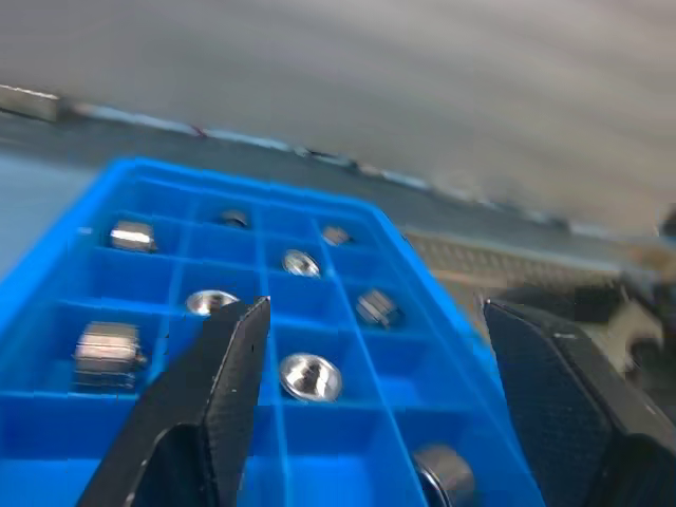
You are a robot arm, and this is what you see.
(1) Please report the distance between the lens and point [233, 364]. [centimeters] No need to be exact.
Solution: 7 cm
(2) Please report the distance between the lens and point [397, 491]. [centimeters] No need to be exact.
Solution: 17 cm
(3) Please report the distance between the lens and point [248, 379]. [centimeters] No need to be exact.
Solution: 8 cm
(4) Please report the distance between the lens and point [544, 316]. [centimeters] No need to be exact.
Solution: 9 cm
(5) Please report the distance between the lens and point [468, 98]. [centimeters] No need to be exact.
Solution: 69 cm
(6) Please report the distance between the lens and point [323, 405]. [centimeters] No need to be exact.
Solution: 19 cm
